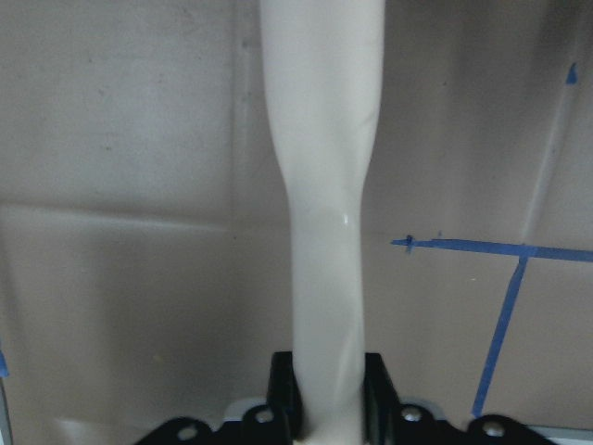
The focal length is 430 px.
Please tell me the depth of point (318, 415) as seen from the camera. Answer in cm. 13.5 cm
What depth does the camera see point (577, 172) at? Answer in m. 0.357 m
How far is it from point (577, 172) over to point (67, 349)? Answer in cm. 50.7 cm
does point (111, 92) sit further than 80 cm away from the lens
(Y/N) N
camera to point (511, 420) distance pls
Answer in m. 0.105 m
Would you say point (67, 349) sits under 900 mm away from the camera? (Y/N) Y
